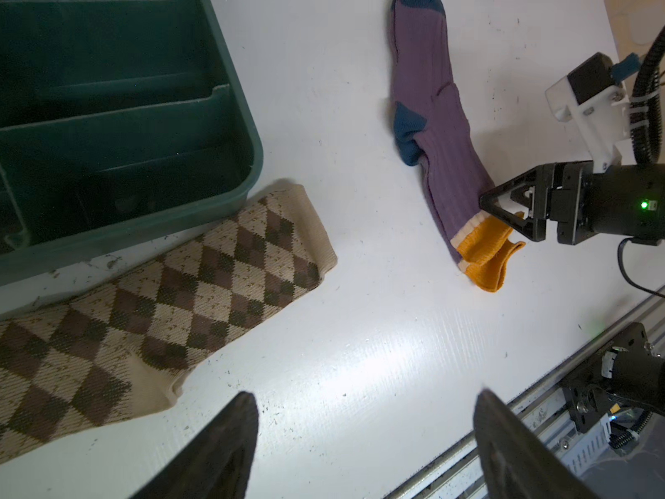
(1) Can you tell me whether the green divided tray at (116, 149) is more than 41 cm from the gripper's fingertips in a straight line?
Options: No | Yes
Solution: No
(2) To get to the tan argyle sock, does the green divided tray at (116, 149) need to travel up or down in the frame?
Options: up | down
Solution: down
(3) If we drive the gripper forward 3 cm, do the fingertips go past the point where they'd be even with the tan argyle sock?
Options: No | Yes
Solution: No
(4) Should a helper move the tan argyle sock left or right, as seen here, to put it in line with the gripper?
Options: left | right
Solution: right
